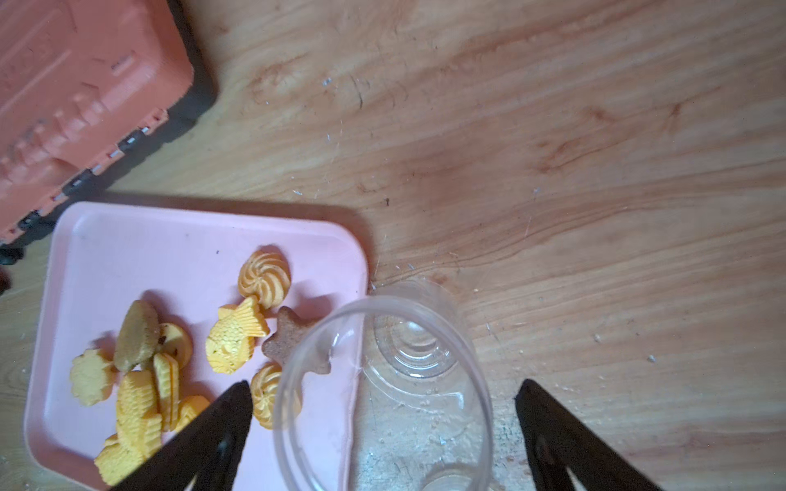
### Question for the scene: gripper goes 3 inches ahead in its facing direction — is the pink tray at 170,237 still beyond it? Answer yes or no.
Yes.

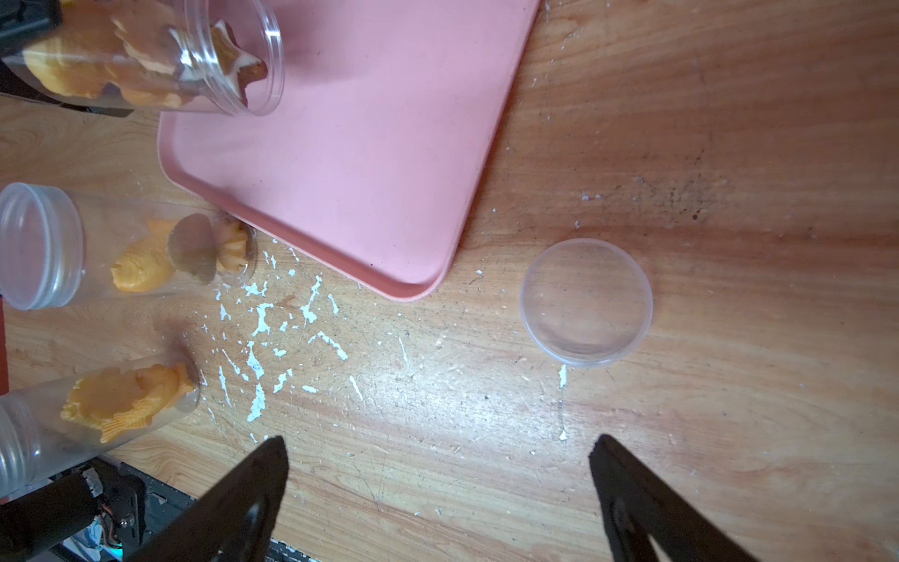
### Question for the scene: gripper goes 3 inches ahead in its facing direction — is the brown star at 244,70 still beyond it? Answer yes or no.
Yes.

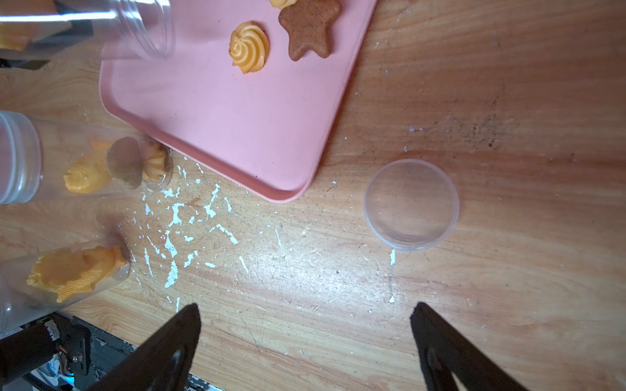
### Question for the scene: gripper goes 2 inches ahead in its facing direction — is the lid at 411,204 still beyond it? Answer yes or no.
Yes.

